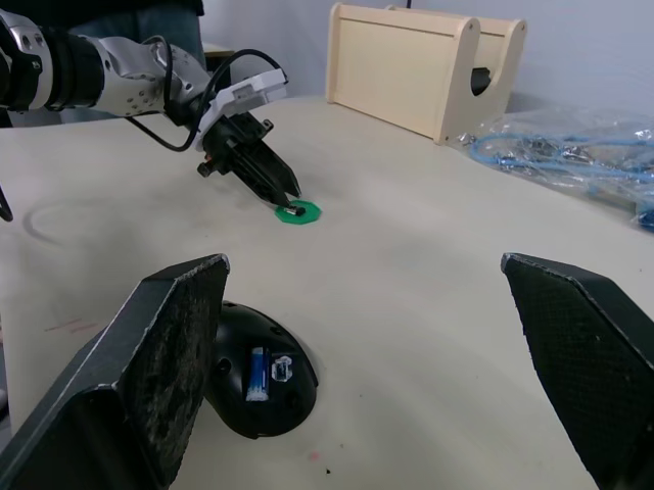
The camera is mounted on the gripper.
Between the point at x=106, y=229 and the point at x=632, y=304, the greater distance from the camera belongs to the point at x=106, y=229.
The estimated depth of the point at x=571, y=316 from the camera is 74 mm.
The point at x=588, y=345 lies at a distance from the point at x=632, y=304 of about 10 mm.
